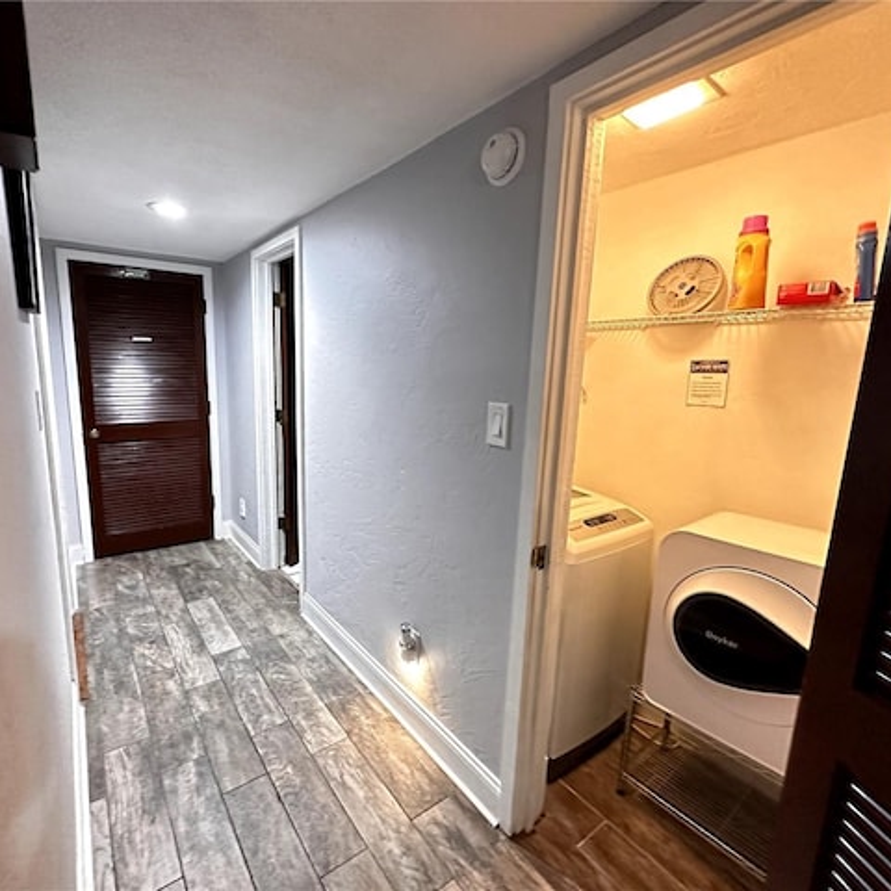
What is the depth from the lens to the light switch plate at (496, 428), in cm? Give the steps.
Edge pixels: (499, 402), (497, 447)
True size parallel to the image plane ≈ 13.4 cm
Apparent size = √((499 - 497)² + (447 - 402)²) = 45 px
Focal length ≈ 490 px
Depth = focal length × true size / apparent size = 490 × 13.4 / 45 = 145.9 cm
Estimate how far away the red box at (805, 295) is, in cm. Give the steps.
Edge pixels: (776, 297), (843, 292)
True size parallel to the image plane ≈ 20.8 cm
Apparent size = √((843 - 776)² + (297 - 292)²) = 67 px
Depth = focal length × true size / apparent size = 490 × 20.8 / 67 = 152.1 cm
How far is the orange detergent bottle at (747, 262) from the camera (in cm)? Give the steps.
Edge pixels: (754, 215), (746, 311)
True size parallel to the image plane ≈ 32.3 cm
Apparent size = √((754 - 746)² + (311 - 215)²) = 96 px
Depth = focal length × true size / apparent size = 490 × 32.3 / 96 = 164.9 cm
